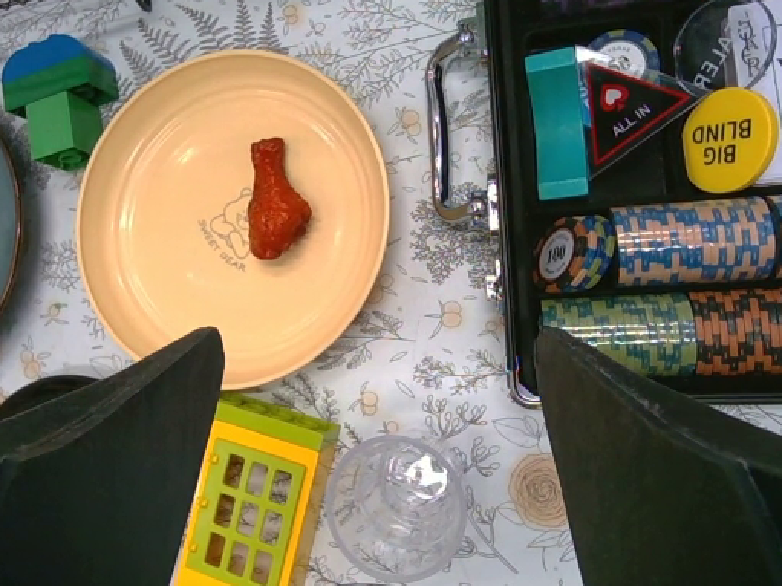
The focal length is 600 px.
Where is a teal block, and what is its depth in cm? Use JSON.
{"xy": [557, 121], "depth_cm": 31.2}
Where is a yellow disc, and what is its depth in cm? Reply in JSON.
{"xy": [730, 139], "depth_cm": 28.1}
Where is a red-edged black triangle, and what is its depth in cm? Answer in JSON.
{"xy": [631, 98], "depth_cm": 30.7}
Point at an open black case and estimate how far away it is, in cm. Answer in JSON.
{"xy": [505, 121], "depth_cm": 30.5}
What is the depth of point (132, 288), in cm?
37.2
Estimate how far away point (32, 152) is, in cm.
37.7
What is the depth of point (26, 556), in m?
0.07
